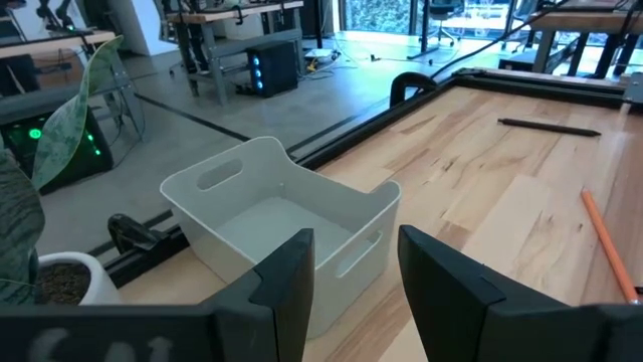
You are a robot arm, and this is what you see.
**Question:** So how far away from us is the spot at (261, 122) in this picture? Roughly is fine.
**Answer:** It's roughly 2.8 m from the lens.

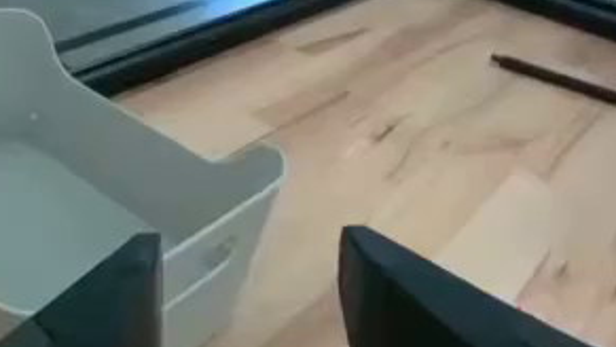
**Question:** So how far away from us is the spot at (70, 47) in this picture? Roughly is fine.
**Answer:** It's roughly 2.2 m from the lens.

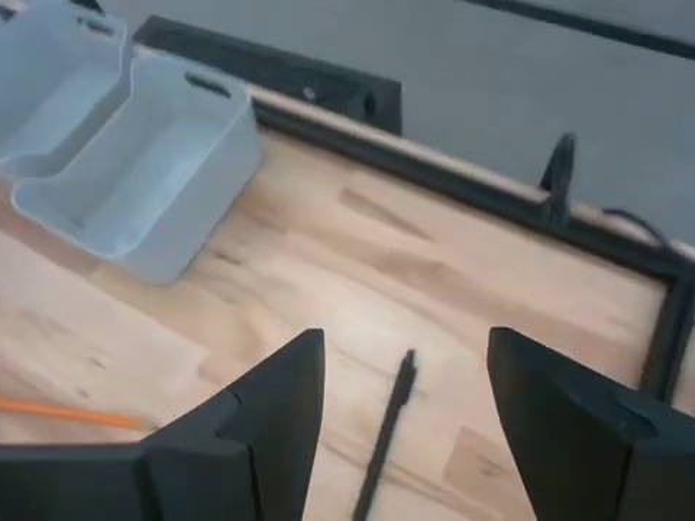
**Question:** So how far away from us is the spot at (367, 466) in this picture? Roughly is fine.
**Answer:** It's roughly 0.4 m from the lens.

